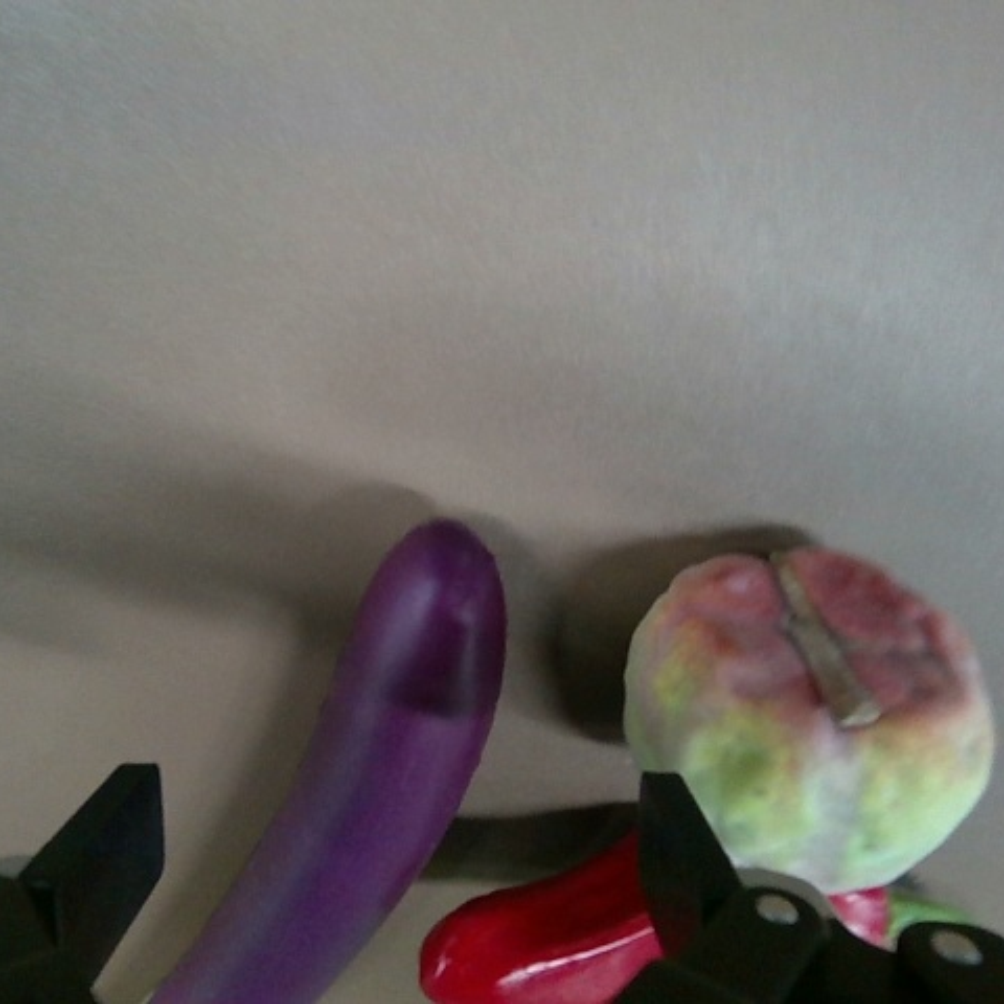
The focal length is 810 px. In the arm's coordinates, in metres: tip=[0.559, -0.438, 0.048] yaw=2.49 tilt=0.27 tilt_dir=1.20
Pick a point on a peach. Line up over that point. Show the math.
Peach: at (814, 724)
Spot straight below the gripper: (400, 781)
Gap right in the image ~ 0.081 m
Gap up in the image ~ 0.021 m
Image right, in the arm's axes = (cos(yaw), sin(yaw)) = (cos(2.49), sin(2.49)) = (-0.795, 0.606)
Image up, in the arm's axes = (-sin(yaw), cos(yaw)) = (-0.606, -0.795)
Move = gap right * image right + gap up * image up = 0.081 * (-0.795, 0.606) + 0.021 * (-0.606, -0.795) = (-0.077, 0.032) m
Goal = tip + move = (0.559, -0.438) + (-0.077, 0.032) = (0.482, -0.406) m
Distance to move = sqrt((-0.077)**2 + 0.032**2) = 0.083 m
Lined up before moving (within 0.02 m)? 0.083 >= 0.02, so no
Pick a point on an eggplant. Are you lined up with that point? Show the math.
Eggplant: at (371, 777)
Spot straight below the gripper: (400, 781)
Gap right in the image ~ -0.006 m
Gap up in the image ~ 0.002 m
Image right, in the arm's axes = (cos(yaw), sin(yaw)) = (cos(2.49), sin(2.49)) = (-0.795, 0.606)
Image up, in the arm's axes = (-sin(yaw), cos(yaw)) = (-0.606, -0.795)
Move = gap right * image right + gap up * image up = -0.006 * (-0.795, 0.606) + 0.002 * (-0.606, -0.795) = (0.004, -0.005) m
Goal = tip + move = (0.559, -0.438) + (0.004, -0.005) = (0.563, -0.443) m
Distance to move = sqrt(0.004**2 + (-0.005)**2) = 0.006 m
Lined up (within 0.02 m)? 0.006 < 0.02, so yes
